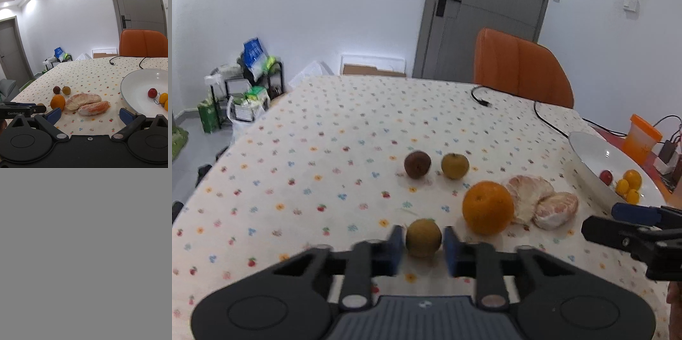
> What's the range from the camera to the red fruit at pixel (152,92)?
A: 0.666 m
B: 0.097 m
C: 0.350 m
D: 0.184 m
D
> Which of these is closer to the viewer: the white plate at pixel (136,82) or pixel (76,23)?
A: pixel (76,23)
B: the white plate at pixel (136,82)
B
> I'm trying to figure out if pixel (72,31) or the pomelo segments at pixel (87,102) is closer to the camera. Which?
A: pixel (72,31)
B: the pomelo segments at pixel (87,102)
B
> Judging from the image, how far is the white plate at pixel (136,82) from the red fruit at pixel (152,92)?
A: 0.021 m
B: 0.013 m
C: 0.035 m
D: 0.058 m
D
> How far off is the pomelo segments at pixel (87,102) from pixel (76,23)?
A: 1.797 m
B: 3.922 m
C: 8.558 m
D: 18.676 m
A
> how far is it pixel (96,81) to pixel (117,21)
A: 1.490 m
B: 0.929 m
A
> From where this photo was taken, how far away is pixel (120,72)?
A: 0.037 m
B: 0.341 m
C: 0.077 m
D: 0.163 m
B
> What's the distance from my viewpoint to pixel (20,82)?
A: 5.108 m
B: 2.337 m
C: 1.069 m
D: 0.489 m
B
